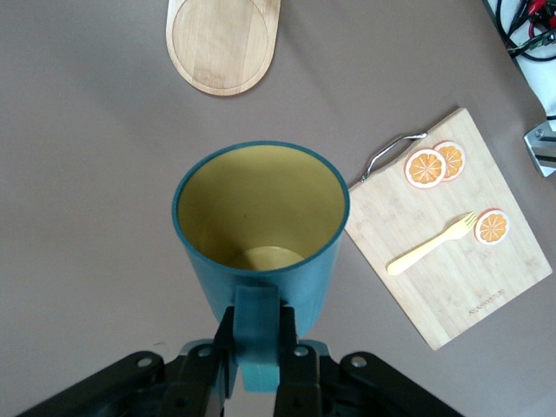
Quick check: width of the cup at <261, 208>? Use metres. 0.070 m
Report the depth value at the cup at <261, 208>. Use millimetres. 210 mm
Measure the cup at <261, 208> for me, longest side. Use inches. 4.2 in
